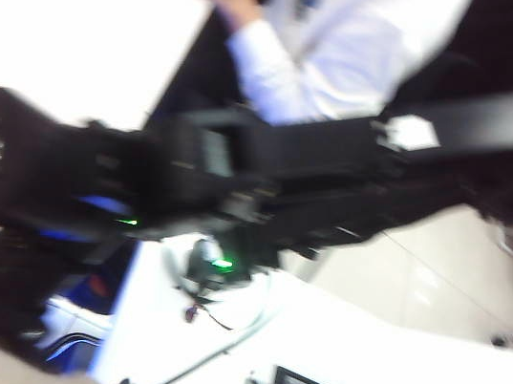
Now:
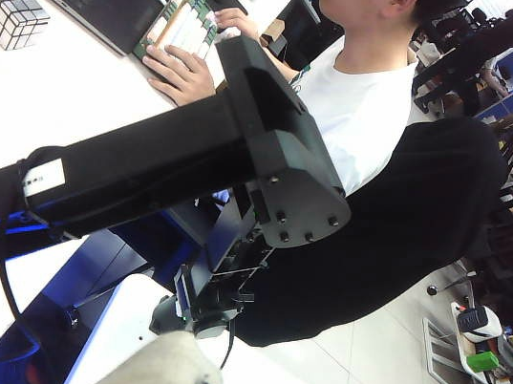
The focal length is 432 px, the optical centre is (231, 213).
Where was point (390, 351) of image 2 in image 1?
[456, 225]
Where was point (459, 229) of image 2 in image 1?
out of view
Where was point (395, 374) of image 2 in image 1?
[461, 249]
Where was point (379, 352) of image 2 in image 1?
[445, 227]
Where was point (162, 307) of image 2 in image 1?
[197, 251]
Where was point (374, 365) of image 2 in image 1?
[438, 241]
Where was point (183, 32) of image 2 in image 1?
out of view
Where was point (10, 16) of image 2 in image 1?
out of view
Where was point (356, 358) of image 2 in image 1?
[419, 236]
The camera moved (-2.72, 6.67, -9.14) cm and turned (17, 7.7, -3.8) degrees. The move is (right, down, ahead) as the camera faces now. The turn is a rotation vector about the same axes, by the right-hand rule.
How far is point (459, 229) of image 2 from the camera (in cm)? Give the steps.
In image 1: out of view, so can't triangulate
Depth ≈ 82.1 cm
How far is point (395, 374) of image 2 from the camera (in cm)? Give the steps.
In image 1: (461, 249)
Lens distortion: small
With the camera's turn undone = (461, 249) rotated by (-17, -7.7, 3.8) degrees = (398, 393)
Parallax in y = 393 − 374 = 19 px
Pixels from centre = 393 − 213 = 180 px
Depth = (focal length × move down − pixels from centre × move ahead) ÷ parallax = (432 × 6.67 − 180 × (-9.14)) ÷ 19 = (2881.44 − (-1645.2)) ÷ 19 = 4526.64 ÷ 19 = 238.2 cm
